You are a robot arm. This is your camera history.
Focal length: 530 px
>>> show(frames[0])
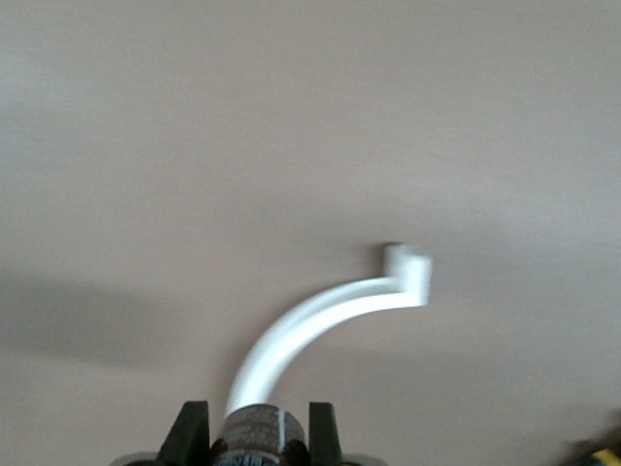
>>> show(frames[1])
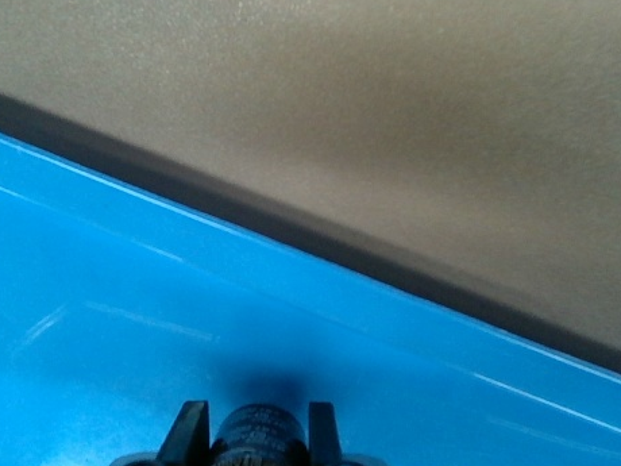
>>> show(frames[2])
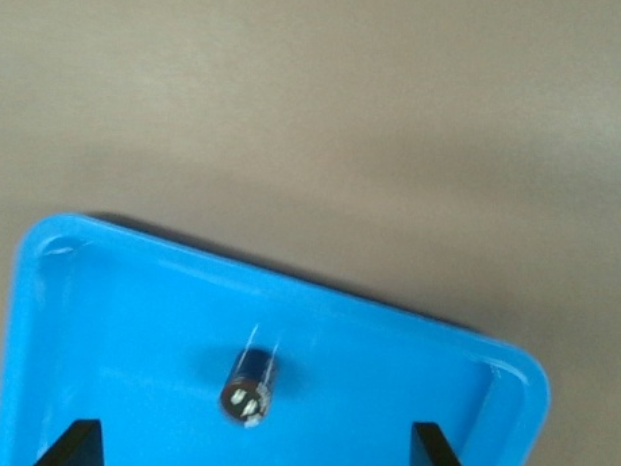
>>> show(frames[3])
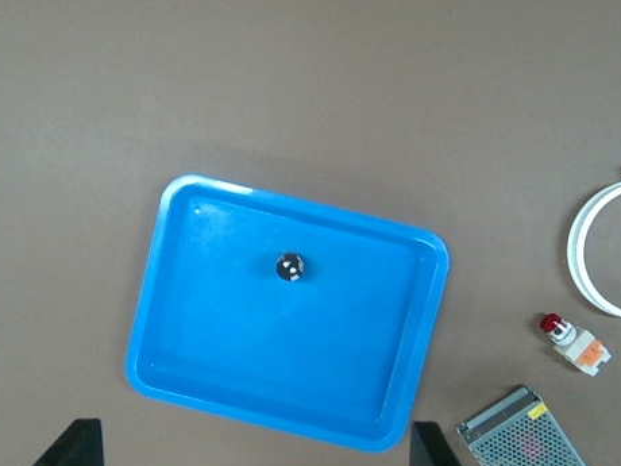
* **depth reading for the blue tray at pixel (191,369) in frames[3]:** 24.3 inches
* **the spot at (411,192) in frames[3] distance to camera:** 24.4 inches
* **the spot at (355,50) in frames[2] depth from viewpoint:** 11.8 inches
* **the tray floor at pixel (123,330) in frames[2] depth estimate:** 13.6 inches
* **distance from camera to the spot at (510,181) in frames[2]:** 12.3 inches
